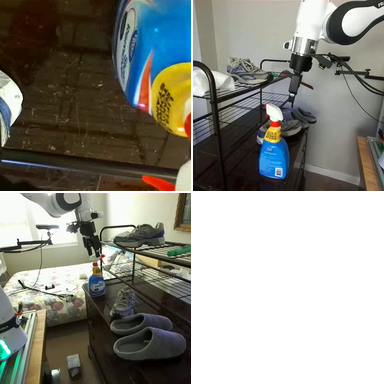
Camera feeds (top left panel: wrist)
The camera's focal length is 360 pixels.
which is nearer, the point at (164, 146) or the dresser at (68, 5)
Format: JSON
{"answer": "dresser at (68, 5)"}
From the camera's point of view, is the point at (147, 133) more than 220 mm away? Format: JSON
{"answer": true}
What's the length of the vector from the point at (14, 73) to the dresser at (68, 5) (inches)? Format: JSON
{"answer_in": 4.5}
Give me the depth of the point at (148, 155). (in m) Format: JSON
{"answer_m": 0.544}
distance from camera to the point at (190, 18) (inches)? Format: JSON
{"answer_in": 12.8}
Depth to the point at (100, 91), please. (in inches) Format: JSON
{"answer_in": 19.0}
